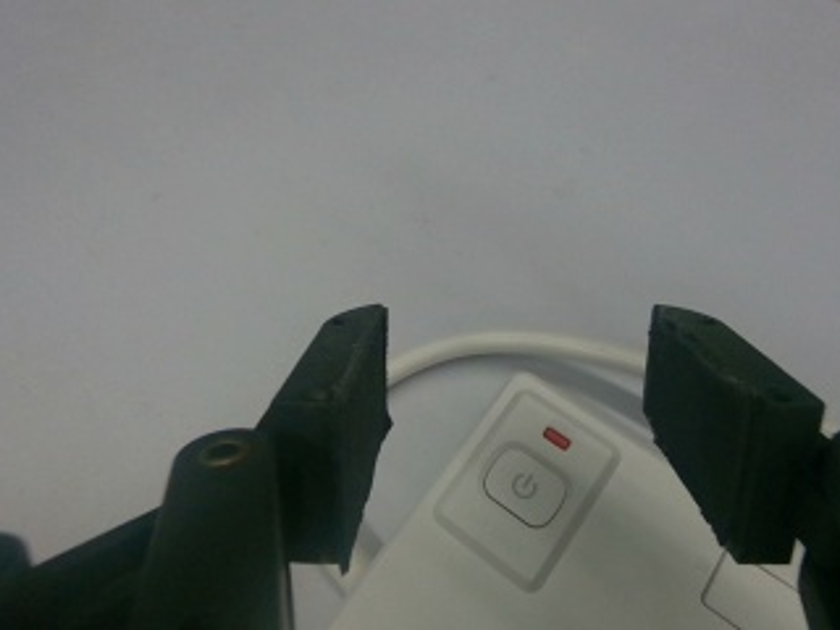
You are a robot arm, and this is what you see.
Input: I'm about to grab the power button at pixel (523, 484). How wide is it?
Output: 1.7 cm
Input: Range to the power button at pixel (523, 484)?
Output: 12.9 cm
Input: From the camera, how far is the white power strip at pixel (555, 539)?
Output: 12.4 cm
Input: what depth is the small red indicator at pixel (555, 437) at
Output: 13.4 cm
